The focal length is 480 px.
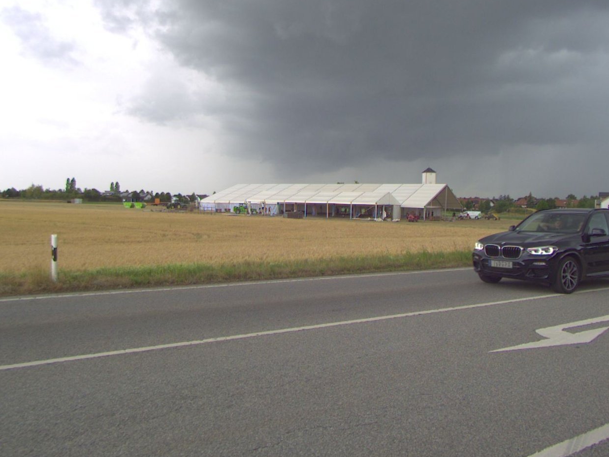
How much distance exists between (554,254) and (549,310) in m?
3.46

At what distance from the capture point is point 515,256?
36.4 feet

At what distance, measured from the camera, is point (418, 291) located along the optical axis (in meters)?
9.13

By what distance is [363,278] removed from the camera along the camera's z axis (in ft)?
35.5

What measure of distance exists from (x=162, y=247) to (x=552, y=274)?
11.9 m

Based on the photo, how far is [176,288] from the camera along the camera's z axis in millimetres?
8771

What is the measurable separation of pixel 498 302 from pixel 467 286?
1.69 meters

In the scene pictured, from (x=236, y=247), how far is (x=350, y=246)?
4.74m

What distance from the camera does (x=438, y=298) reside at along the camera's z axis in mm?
8440

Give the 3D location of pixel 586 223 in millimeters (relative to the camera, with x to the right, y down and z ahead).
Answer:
(7015, -127, 12663)

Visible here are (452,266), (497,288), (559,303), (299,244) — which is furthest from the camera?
(299,244)

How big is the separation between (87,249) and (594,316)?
46.1 ft

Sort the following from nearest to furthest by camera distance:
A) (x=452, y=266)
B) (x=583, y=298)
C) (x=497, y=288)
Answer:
1. (x=583, y=298)
2. (x=497, y=288)
3. (x=452, y=266)

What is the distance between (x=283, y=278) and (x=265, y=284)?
2.79 ft

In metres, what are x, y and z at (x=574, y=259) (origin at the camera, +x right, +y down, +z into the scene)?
(5.50, 0.59, 10.36)

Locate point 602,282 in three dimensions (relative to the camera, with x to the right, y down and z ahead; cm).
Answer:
(637, 111, 1095)

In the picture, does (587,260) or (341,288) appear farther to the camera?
(587,260)

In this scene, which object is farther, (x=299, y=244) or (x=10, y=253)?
(x=299, y=244)

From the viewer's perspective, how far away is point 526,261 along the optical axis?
11.0m

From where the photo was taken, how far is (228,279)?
10046mm

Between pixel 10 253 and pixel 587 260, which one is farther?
pixel 10 253

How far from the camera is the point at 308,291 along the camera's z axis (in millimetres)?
8857

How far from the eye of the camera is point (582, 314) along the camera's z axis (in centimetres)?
744
